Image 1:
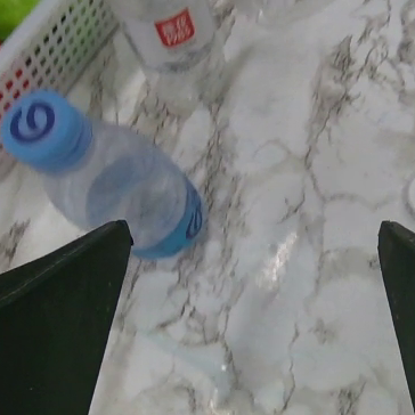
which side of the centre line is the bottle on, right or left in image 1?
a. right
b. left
b. left
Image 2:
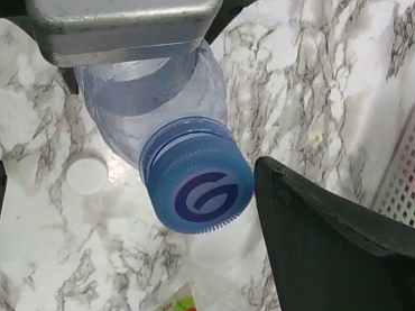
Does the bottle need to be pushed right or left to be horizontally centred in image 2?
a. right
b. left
a. right
